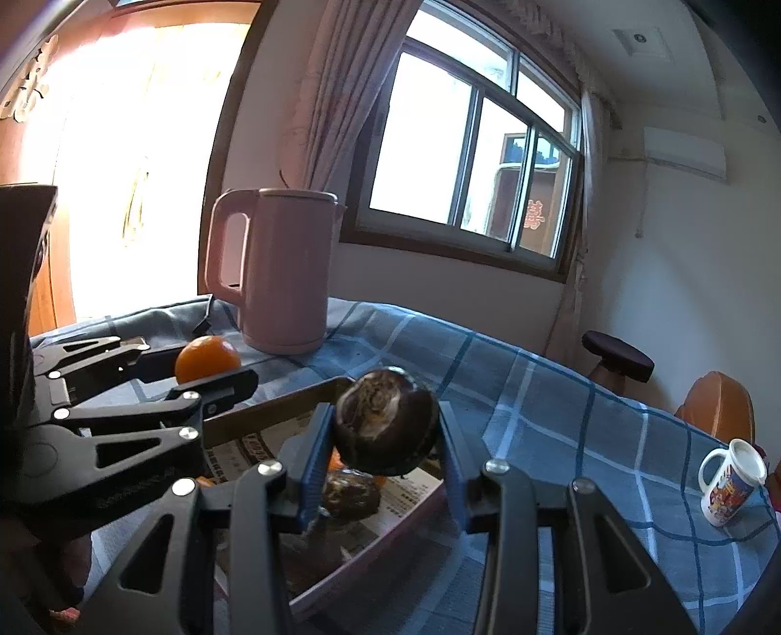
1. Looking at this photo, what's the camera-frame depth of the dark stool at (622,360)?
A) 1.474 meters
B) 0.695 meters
A
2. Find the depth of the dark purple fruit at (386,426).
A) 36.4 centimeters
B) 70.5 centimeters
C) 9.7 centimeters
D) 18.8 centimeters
C
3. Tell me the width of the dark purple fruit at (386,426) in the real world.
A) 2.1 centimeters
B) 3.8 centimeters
B
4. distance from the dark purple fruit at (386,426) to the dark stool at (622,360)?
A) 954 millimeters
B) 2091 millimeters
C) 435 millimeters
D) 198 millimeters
B
